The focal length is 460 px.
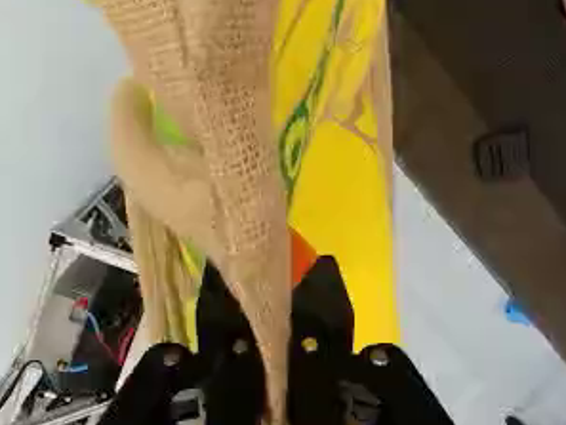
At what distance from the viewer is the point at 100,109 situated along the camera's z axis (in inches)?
46.77

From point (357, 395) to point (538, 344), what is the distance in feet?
5.344

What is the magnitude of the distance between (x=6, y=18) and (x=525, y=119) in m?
1.193

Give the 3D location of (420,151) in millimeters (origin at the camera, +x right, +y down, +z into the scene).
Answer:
(178, -80, 592)

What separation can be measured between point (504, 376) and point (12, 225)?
1.598 meters

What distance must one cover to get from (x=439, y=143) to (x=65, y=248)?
583 millimetres

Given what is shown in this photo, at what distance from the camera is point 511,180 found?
0.609 metres

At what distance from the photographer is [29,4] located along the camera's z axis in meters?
1.083

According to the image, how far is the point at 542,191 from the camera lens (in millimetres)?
615

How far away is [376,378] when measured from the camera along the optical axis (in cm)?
12.7

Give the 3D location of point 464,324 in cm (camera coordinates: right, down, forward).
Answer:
(56.2, 34.4, 147.5)

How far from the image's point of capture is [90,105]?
3.896 feet

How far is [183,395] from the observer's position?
0.418 ft

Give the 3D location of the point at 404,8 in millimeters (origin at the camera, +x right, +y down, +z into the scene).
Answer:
(145, -241, 522)

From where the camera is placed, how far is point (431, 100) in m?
0.564

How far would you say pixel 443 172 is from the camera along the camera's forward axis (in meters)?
0.604

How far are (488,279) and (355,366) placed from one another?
141.9cm

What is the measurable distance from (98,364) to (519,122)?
0.813 meters
